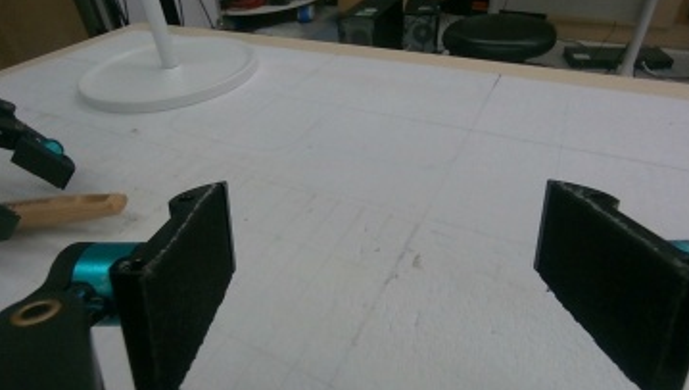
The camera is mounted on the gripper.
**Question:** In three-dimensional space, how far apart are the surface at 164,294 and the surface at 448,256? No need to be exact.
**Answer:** Close to 8 inches.

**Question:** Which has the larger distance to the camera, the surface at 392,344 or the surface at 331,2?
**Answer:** Farther: the surface at 331,2

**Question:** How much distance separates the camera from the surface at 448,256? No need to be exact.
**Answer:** Approximately 10 inches.

